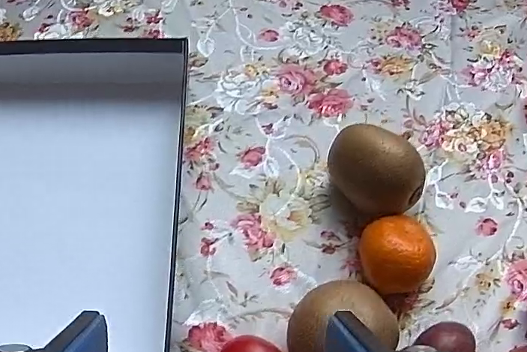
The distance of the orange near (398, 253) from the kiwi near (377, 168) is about 47 mm.
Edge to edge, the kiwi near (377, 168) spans 57 mm.
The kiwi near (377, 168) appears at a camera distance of 296 mm.
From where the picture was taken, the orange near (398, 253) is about 282 mm away.
